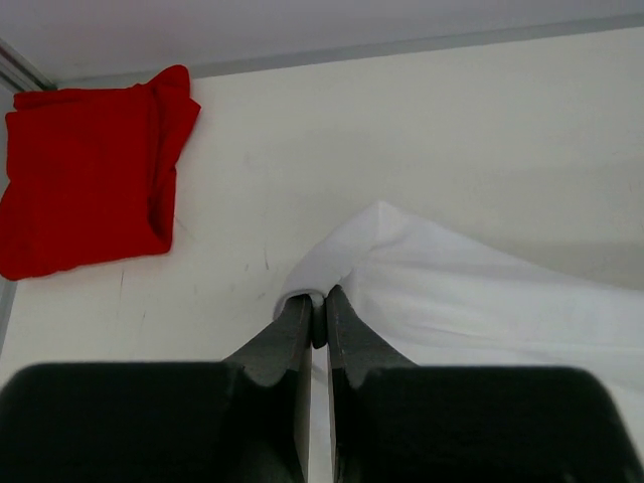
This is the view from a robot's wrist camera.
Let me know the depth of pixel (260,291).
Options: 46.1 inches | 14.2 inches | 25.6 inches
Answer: 14.2 inches
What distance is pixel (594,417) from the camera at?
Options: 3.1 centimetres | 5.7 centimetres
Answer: 3.1 centimetres
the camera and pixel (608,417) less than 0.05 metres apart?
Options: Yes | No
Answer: Yes
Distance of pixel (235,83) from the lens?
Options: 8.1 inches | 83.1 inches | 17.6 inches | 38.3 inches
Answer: 17.6 inches
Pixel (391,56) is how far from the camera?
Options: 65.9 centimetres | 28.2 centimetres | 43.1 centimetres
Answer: 43.1 centimetres
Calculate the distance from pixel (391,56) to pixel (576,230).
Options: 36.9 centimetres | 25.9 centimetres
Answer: 25.9 centimetres
